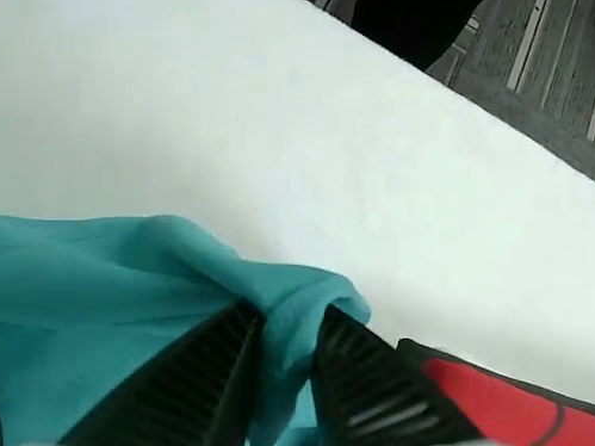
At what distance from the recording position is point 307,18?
27.7cm

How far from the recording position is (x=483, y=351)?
9.94 inches

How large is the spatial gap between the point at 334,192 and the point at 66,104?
0.123 metres

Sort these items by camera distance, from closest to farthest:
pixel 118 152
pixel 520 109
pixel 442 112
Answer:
1. pixel 118 152
2. pixel 442 112
3. pixel 520 109

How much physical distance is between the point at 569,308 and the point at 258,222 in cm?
16.6

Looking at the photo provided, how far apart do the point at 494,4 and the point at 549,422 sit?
1379 mm

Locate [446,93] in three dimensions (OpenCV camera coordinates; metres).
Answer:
(0.080, -0.070, 0.288)

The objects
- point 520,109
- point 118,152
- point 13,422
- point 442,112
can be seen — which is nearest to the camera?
point 13,422

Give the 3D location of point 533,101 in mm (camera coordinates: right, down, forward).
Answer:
(572, -293, 1290)

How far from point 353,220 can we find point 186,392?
0.166 m

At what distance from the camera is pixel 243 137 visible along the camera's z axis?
25.0cm

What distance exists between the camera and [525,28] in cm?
135.0

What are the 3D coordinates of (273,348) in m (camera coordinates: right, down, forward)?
(-0.005, 0.029, 0.123)

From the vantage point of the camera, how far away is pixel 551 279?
0.273 meters

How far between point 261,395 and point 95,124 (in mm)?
155

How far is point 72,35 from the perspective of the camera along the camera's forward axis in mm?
241

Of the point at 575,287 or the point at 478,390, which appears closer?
the point at 478,390

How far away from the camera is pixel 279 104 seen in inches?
10.21

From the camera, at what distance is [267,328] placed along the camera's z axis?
0.410 feet

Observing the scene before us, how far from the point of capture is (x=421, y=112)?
0.280 m

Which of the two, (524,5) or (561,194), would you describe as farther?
(524,5)

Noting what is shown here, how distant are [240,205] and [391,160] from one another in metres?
0.081

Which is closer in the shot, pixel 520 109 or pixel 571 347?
pixel 571 347
